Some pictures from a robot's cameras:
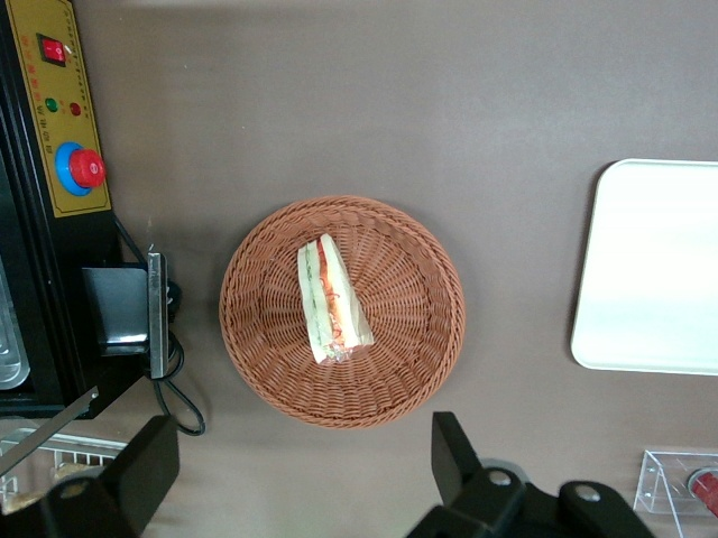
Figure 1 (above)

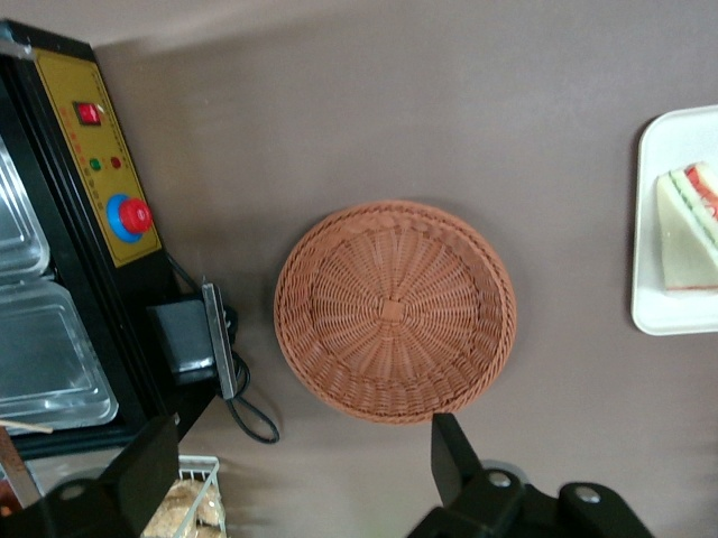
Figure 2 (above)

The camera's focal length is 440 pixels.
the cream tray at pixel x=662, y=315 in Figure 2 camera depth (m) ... 0.543
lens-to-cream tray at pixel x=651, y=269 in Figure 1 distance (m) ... 0.538
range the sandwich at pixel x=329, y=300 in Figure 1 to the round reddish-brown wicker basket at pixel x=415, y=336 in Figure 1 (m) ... 0.147
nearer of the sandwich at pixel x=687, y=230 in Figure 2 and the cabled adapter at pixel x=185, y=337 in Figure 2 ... sandwich
